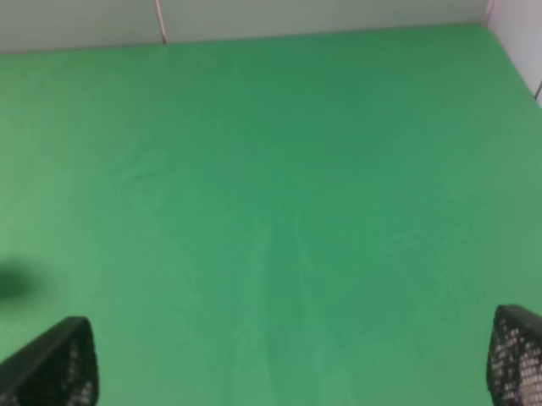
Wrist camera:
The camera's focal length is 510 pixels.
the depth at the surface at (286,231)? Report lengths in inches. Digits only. 18.0
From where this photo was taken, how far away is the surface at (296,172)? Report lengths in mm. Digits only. 502
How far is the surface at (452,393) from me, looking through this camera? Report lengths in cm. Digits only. 36.4
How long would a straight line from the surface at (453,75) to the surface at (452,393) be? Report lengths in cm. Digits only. 36.6
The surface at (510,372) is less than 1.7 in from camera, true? no
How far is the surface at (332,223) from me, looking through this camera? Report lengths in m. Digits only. 0.461
